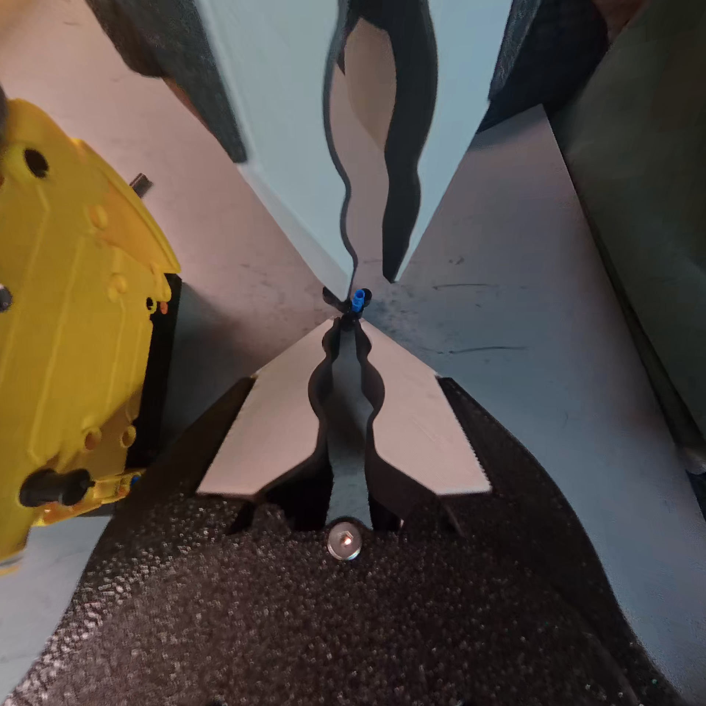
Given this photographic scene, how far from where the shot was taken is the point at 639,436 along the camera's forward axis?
0.501 ft

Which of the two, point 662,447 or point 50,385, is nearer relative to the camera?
point 50,385

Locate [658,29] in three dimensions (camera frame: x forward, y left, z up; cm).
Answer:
(15.2, -15.7, 16.6)

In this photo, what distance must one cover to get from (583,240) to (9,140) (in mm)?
240

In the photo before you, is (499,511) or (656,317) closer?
(499,511)

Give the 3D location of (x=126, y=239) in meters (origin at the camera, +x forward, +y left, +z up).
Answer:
(0.101, 0.077, 0.039)

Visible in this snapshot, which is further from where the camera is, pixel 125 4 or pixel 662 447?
pixel 662 447

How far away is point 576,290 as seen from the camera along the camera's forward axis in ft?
0.559

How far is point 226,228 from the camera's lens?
163 mm

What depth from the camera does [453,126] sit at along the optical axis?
0.261 ft

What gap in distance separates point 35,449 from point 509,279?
0.652ft

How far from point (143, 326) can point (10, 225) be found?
0.055m

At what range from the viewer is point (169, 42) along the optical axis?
4.8 cm

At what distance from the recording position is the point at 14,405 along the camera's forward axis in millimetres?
58

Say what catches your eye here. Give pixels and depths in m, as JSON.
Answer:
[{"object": "pale table", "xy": [496, 267], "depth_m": 0.170}]

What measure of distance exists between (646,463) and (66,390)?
23.4 centimetres

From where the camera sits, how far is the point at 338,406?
145 mm

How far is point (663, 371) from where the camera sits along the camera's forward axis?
0.150 meters
